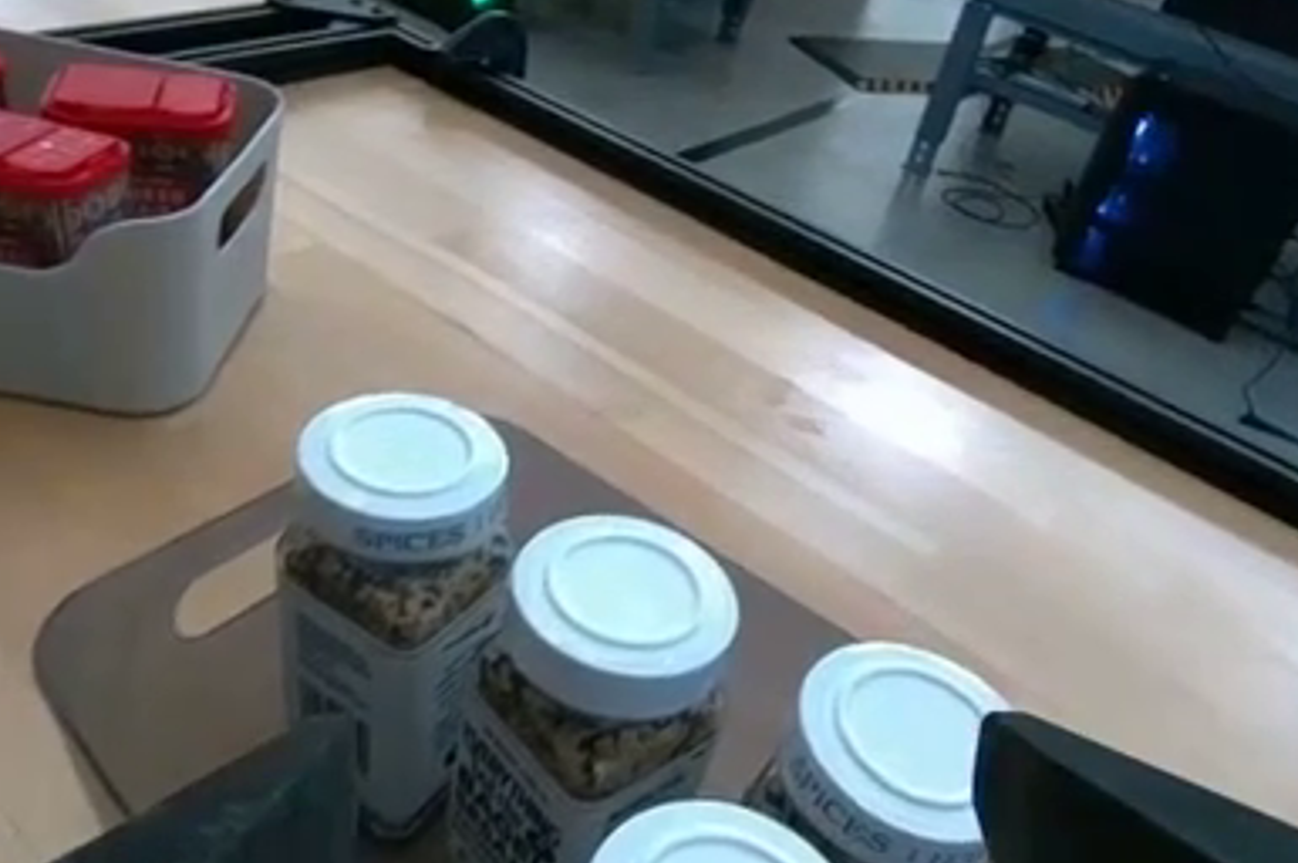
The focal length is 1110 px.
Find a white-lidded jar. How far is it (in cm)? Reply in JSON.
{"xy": [591, 729], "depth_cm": 21.1}
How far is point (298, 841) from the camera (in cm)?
7.5
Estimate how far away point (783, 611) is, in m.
0.385
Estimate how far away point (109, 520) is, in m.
0.361
